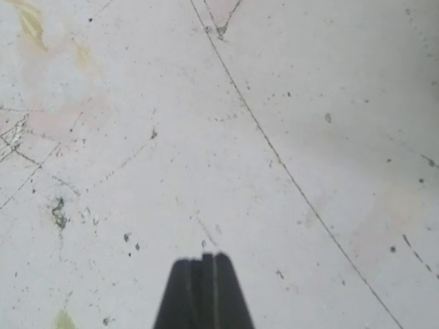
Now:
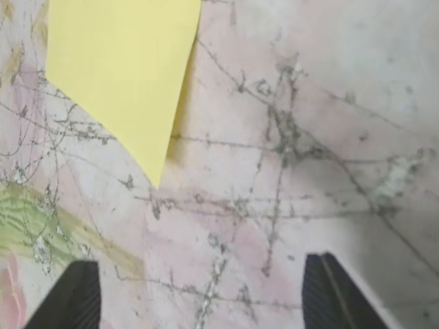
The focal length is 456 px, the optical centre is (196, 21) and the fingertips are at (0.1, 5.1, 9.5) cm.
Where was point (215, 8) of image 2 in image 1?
out of view
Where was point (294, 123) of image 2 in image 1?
out of view
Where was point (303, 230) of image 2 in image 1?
out of view
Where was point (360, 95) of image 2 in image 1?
[4, 104]
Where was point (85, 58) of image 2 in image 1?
out of view
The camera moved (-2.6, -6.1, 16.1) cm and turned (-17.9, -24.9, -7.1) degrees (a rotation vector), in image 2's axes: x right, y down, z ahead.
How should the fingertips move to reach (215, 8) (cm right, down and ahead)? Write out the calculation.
Same point in image 1: out of view, so can't triangulate
Depth by eye ≈ 13.8 cm
Right of the camera = (x − centre x) × depth / focal length = (215 − 196) × 13.8 / 456 = 0.6 cm
Down from the camera = (y − centre y) × depth / focal length = (8 − 21) × 13.8 / 456 = -0.4 cm
Offset = (right, down, depth) − fingertips = (0.6, -0.4, 13.8) − (0.1, 5.1, 9.5) = (0.5, -5.5, 4.3) cm
Between the fingers? no
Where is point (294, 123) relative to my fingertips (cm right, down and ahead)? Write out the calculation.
Same point in image 1: out of view, so can't triangulate
Depth by eye ≈ 11.6 cm
Right of the camera ≈ 2.5 cm
Down from the camera ≈ 2.4 cm
Offset = (right, down, depth) − fingertips = (2.5, 2.4, 11.6) − (0.1, 5.1, 9.5) = (2.4, -2.7, 2.1) cm
Between the fingers? no
